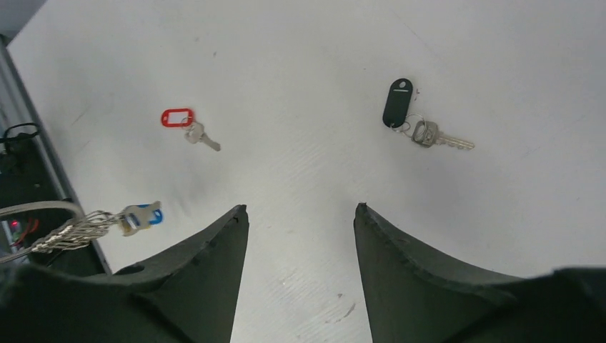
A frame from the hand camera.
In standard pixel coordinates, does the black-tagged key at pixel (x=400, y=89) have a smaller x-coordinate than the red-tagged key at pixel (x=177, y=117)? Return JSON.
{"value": "no"}

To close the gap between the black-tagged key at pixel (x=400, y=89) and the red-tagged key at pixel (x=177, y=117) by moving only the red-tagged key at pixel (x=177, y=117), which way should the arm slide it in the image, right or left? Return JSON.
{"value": "right"}

